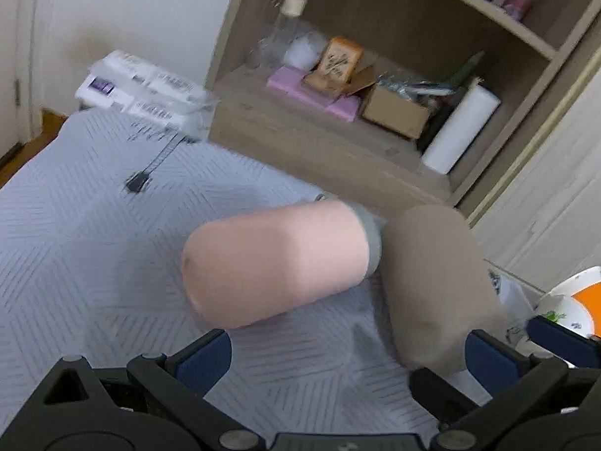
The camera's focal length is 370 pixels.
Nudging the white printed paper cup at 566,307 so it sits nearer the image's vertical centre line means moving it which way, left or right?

Left.

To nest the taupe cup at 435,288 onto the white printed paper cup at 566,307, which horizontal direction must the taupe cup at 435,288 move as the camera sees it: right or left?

Right.

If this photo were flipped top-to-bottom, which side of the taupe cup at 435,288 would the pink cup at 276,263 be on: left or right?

Left.

